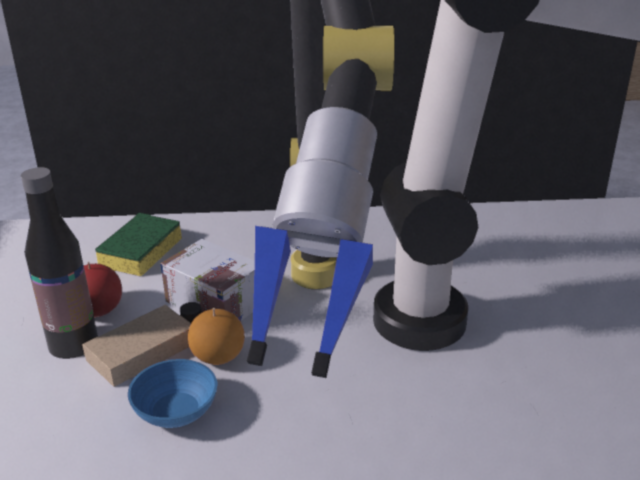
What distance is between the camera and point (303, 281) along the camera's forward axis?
102.1cm

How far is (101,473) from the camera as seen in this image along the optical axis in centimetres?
75.5

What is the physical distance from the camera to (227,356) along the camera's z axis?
871 millimetres

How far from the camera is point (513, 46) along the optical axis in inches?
54.75

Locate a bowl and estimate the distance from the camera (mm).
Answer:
[172,392], 848 mm

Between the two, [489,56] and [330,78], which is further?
[489,56]

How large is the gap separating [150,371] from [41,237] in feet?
0.621

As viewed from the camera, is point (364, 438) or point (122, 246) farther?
point (122, 246)

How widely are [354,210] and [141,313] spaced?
1.687 ft

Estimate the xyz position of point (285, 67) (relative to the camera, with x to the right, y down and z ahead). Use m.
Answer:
(-0.063, -0.315, 1.386)

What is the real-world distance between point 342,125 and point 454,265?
538mm

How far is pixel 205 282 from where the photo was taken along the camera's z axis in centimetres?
93.4

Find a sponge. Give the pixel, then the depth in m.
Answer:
[139, 244], 1.072 m

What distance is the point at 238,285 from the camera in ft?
3.080

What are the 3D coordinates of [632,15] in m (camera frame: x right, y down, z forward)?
(0.313, -0.225, 0.760)

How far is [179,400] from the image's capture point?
0.838 m

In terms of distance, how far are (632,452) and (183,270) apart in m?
0.553

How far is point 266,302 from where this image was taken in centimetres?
54.4

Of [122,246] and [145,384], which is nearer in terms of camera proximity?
[145,384]
